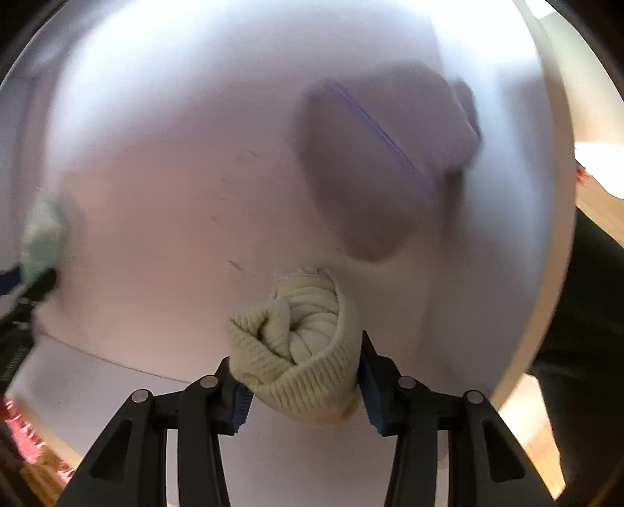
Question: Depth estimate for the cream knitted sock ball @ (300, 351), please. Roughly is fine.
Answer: The cream knitted sock ball @ (300, 351) sits about 8 cm away.

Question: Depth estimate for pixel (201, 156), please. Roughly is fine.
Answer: Pixel (201, 156) sits about 12 cm away.

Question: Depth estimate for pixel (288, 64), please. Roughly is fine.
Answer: Pixel (288, 64) sits about 10 cm away.

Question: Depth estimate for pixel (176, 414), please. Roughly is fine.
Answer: Pixel (176, 414) sits about 6 cm away.

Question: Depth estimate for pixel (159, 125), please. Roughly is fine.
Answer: Pixel (159, 125) sits about 11 cm away.

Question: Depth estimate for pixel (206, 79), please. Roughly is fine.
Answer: Pixel (206, 79) sits about 10 cm away.

